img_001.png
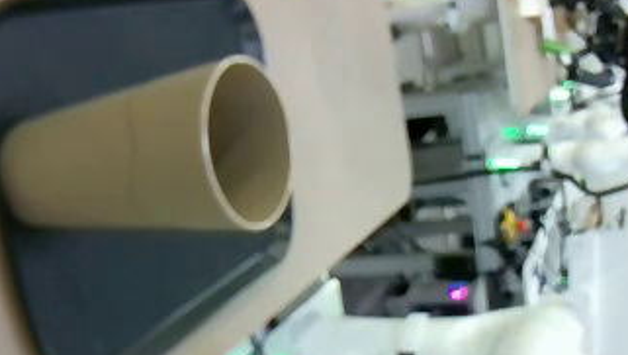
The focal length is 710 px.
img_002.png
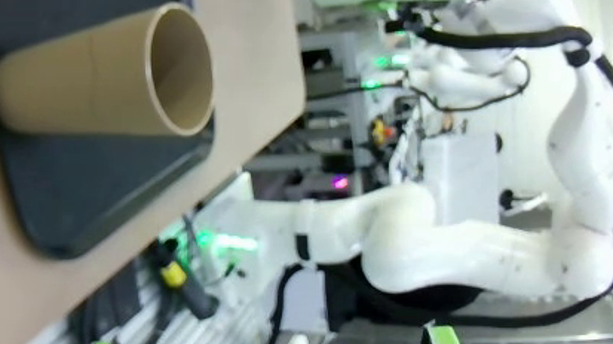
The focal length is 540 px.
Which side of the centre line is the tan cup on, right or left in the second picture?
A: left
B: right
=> A
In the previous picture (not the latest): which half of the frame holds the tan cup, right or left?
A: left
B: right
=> A
